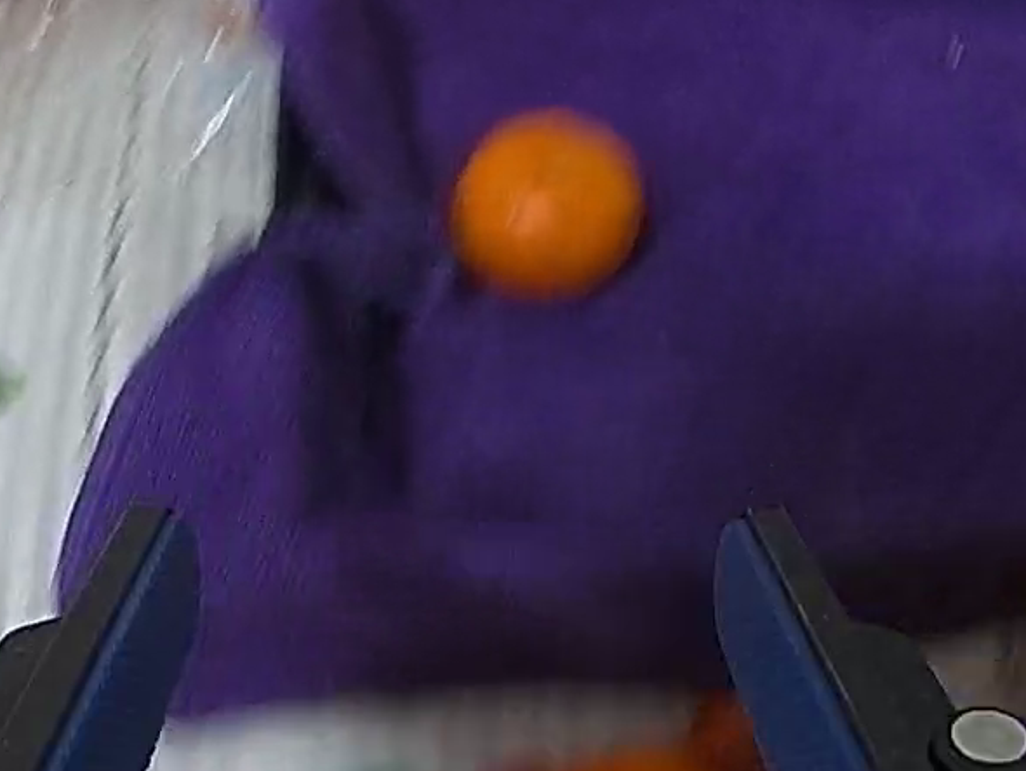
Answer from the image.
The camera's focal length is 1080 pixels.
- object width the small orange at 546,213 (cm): 4
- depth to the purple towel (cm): 24
